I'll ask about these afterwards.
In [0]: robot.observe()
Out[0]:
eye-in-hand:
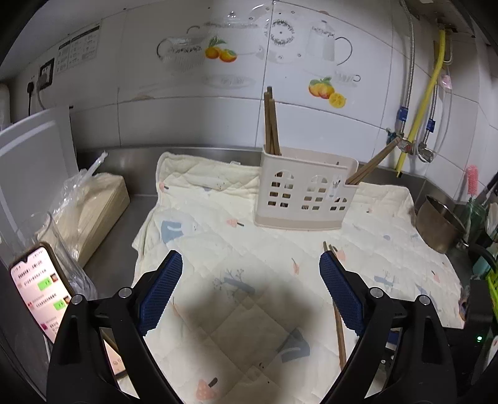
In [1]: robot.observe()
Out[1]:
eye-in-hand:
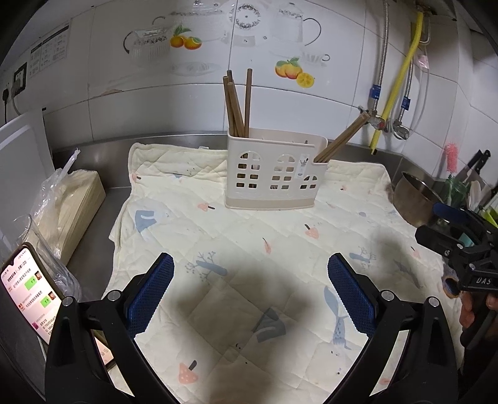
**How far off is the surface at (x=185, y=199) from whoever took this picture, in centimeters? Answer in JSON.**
{"answer_cm": 34.3}

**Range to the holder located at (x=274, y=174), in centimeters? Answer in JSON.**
{"answer_cm": 31.4}

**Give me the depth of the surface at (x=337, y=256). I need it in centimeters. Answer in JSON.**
{"answer_cm": 9.7}

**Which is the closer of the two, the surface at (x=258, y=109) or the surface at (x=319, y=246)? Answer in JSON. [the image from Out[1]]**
{"answer": "surface at (x=319, y=246)"}

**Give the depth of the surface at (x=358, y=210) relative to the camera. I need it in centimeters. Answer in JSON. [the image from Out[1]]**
{"answer_cm": 39.2}

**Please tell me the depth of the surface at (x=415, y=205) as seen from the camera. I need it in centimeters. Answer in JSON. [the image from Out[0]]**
{"answer_cm": 49.3}

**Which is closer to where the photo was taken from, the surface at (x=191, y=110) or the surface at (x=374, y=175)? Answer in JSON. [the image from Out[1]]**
{"answer": "surface at (x=191, y=110)"}

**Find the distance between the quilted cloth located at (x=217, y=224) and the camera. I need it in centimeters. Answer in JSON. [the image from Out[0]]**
{"answer_cm": 33.0}

